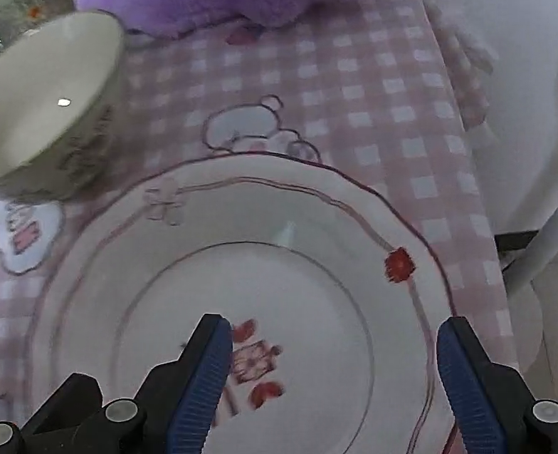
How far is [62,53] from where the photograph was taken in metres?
0.231

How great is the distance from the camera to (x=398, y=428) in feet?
0.453

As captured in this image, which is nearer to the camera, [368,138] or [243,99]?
[368,138]

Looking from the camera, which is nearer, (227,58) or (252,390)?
(252,390)

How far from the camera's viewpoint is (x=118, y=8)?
27.8 centimetres

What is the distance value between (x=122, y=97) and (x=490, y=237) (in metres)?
0.192

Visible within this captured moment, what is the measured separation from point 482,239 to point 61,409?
18.3 centimetres

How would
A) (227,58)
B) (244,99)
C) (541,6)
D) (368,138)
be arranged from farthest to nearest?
(541,6)
(227,58)
(244,99)
(368,138)

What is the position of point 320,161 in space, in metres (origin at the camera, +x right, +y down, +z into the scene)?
(0.021, -0.034, 0.223)

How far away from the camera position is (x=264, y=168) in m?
0.191

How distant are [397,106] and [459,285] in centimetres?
10.8

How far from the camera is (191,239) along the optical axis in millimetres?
199

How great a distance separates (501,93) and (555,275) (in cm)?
59.2

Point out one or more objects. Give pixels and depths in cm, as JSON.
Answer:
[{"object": "plate", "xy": [265, 281], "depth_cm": 19.1}]

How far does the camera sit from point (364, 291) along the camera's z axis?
6.77 inches

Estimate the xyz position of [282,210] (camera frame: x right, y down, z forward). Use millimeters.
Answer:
(2, -7, 189)

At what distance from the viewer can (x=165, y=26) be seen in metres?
0.284

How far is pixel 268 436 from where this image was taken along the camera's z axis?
0.539ft
